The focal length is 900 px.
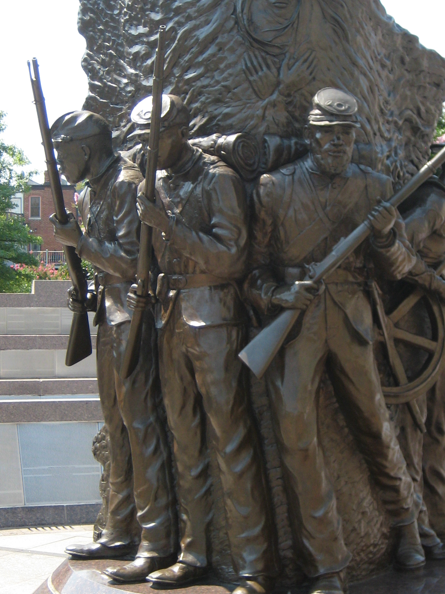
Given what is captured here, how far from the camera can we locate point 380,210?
4094 mm

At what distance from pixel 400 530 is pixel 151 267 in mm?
1807

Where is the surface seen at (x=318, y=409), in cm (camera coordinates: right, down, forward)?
(46, 54, 431)

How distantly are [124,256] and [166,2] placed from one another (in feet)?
4.47

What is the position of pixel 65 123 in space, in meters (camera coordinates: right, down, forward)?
(-0.79, -0.88, 4.64)

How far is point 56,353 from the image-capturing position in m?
13.1

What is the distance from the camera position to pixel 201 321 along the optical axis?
417 centimetres

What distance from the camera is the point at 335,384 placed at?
4287 mm

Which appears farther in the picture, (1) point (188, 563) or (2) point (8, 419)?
(2) point (8, 419)

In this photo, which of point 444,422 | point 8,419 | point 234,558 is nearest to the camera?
point 234,558

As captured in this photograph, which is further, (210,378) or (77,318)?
(77,318)

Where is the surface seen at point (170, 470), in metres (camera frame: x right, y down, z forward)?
(-0.26, 0.88, 4.60)

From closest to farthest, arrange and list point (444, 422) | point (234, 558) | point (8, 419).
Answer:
point (234, 558), point (444, 422), point (8, 419)

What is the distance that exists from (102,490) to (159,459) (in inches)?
33.3

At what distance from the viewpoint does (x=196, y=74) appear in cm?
459

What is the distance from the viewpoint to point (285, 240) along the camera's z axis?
4.21 meters

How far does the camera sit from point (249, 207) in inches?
168

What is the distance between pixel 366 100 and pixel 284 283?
1.17 m

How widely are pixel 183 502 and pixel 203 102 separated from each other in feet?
6.52

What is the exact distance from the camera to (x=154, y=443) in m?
4.55

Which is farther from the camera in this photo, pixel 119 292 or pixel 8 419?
pixel 8 419

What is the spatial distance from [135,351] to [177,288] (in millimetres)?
424

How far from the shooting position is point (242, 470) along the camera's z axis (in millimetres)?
4165
